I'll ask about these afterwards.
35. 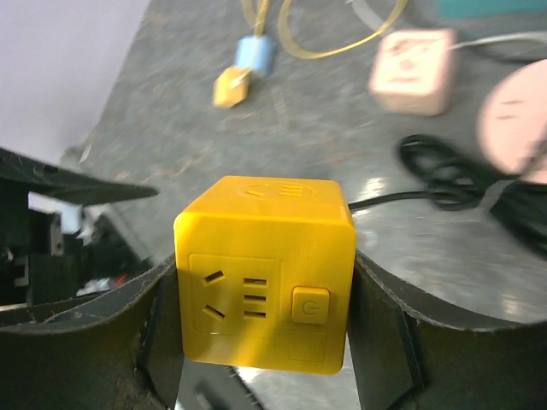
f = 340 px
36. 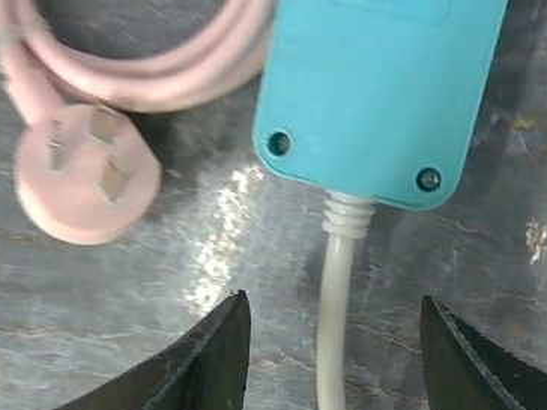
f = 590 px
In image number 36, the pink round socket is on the left.
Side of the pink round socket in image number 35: right.
